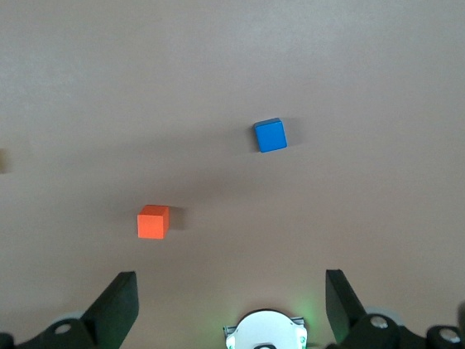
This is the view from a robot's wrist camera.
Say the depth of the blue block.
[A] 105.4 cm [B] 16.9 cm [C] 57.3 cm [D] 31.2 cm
C
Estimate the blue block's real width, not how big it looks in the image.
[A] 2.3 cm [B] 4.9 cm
B
